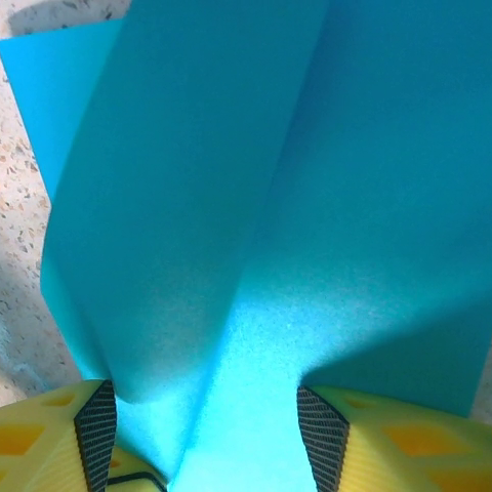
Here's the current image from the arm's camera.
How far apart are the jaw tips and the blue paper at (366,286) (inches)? It's 1.8 inches.
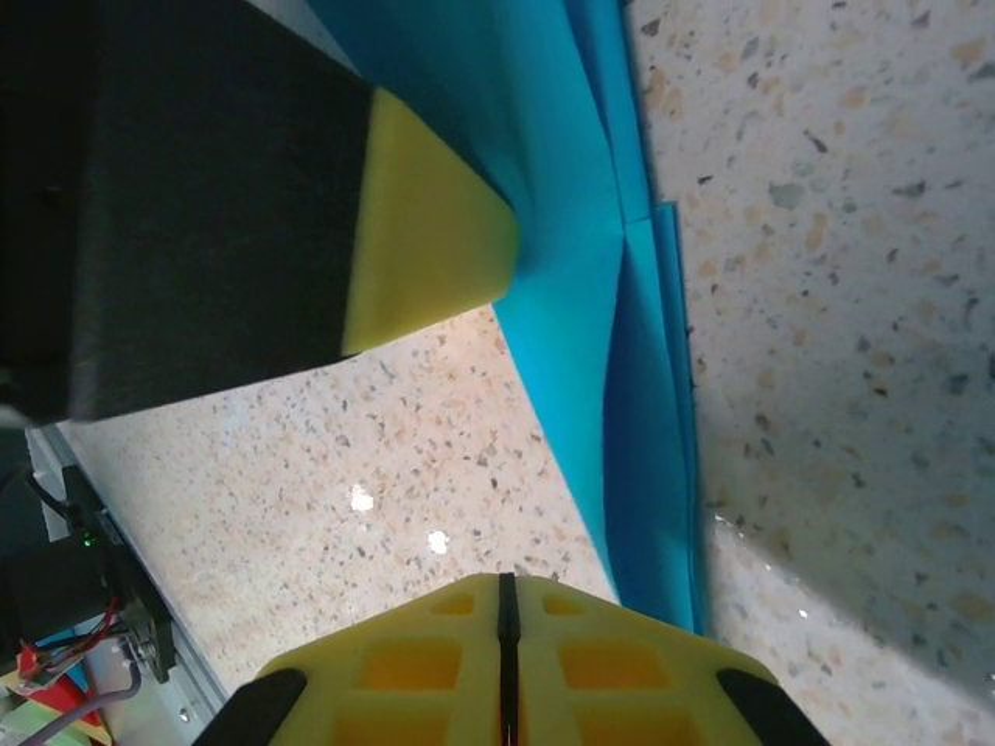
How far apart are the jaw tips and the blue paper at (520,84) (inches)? It's 3.4 inches.
